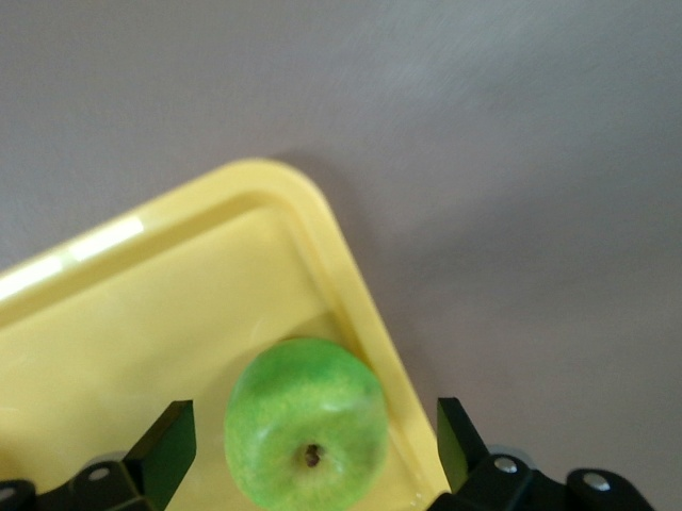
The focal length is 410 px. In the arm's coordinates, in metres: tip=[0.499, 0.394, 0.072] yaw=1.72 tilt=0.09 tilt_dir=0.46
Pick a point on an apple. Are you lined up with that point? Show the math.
Apple: pixel (306, 422)
Spot straight below the gripper: (316, 398)
Offset right in the picture ≈ -0.004 m
Offset up in the picture ≈ -0.007 m
Picture right, in the arm's axes = (cos(yaw), sin(yaw)) = (cos(1.72), sin(1.72)) = (-0.149, 0.989)
Picture up, in the arm's axes = (-sin(yaw), cos(yaw)) = (-0.989, -0.149)
Move = offset right × picture right + offset up × picture up = -0.004 × (-0.149, 0.989) + (-0.007) × (-0.989, -0.149) = (0.008, -0.003) m
Target = tip + move = (0.499, 0.394) + (0.008, -0.003) = (0.507, 0.391) m
Length of the move = √(0.008² + (-0.003)²) = 0.009 m
Lined up (within 0.02 m)? 0.009 < 0.02, so yes
